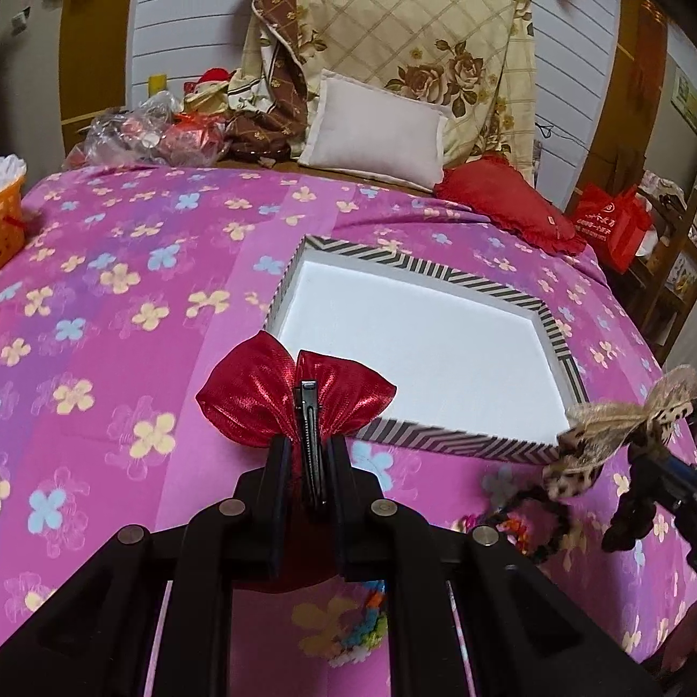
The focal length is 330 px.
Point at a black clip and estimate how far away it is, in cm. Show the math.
Position in the image: (307, 390)
Edges: (305, 380), (316, 518)
Size in pixels = sqrt((316 - 305)^2 + (518 - 380)^2) = 138 px
Real size ≈ 5.1 cm
Distance from the camera = focal length * real size / size in pixels = 330 * 5.1 / 138 = 12.2 cm
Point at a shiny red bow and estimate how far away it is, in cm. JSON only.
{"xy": [248, 397], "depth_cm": 12.7}
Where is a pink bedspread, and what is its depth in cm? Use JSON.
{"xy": [72, 431], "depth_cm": 20.6}
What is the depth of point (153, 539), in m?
0.068
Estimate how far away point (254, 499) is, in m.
0.083
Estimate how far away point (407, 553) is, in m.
0.060
